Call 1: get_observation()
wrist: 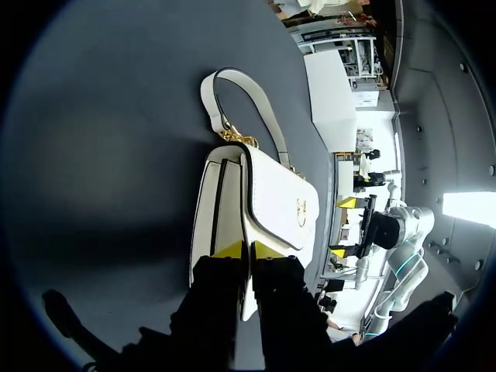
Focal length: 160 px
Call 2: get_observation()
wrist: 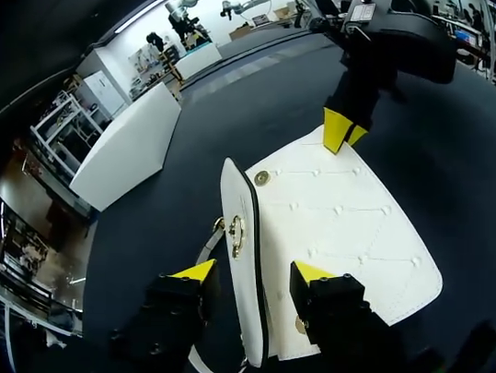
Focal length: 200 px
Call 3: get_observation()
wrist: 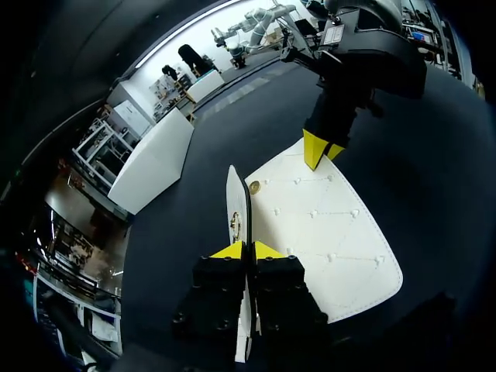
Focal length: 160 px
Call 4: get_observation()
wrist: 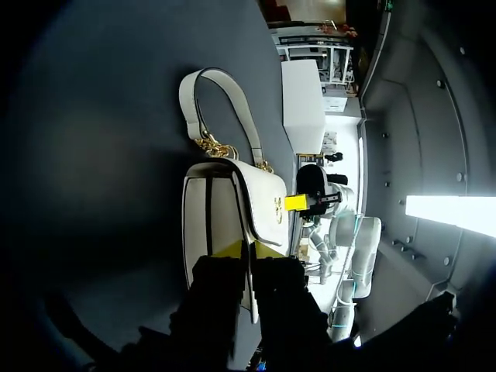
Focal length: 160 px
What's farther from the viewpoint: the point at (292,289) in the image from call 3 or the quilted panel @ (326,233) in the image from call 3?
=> The quilted panel @ (326,233) in the image from call 3.
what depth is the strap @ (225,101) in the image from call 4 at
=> 18.5 cm.
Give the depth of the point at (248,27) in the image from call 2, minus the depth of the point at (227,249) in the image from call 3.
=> 357.3 cm.
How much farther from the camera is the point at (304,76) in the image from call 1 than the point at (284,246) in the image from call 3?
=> 31.6 cm.
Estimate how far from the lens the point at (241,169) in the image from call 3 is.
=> 34.0 cm.
